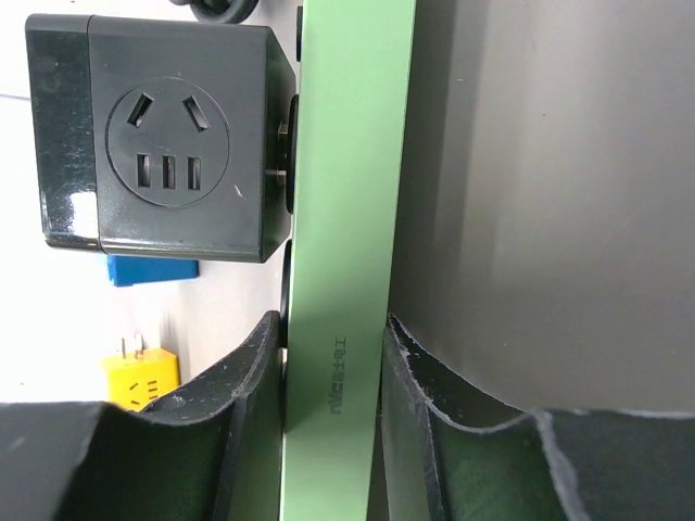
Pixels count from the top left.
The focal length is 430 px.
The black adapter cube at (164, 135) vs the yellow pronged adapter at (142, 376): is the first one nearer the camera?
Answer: Yes
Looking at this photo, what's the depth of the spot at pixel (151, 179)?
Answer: Approx. 11.1 cm
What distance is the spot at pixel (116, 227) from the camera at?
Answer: Approx. 11.2 cm
